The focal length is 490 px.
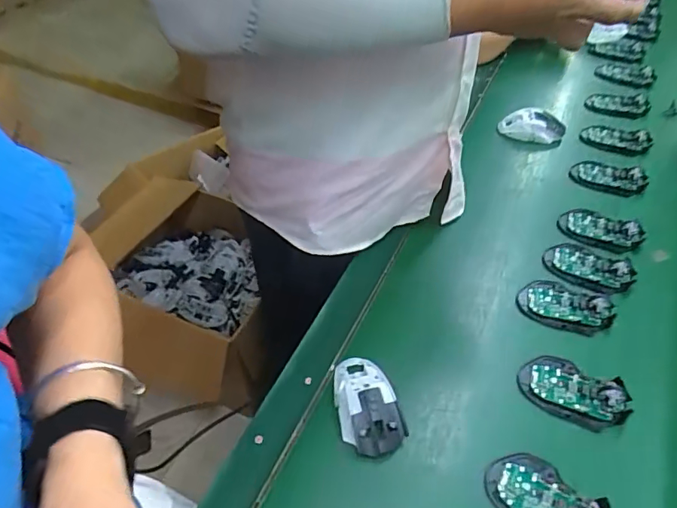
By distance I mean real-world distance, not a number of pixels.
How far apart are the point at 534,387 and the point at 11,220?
0.545 metres

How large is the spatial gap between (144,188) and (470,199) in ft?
3.826

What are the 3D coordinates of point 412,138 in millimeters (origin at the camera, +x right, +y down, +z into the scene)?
(94, -147, 621)

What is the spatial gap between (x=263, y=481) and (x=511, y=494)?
25.2 cm

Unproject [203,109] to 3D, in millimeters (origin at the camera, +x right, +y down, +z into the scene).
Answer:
(-598, -639, 2135)

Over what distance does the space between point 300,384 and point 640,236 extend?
1.808 feet

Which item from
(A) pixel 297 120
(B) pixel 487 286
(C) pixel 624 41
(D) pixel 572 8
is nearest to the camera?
(D) pixel 572 8

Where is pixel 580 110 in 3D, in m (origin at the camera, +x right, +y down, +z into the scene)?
(0.484, -0.287, 0.984)

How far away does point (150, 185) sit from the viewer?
155.8cm

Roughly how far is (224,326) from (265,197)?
558mm

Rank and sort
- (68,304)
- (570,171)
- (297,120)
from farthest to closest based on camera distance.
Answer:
(570,171) > (297,120) > (68,304)

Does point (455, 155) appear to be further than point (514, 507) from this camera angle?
Yes

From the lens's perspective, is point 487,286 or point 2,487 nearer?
point 2,487

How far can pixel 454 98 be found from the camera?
1.966 feet

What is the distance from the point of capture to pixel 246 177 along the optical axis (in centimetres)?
68.6

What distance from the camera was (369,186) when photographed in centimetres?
64.1

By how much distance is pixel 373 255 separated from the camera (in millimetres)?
712

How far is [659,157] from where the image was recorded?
2.888 ft

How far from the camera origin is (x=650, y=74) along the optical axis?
106.9 cm

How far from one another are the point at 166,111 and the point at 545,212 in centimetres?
210.0

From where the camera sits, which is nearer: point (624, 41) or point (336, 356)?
point (336, 356)

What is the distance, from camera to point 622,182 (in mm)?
822

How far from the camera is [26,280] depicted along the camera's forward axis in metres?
0.222
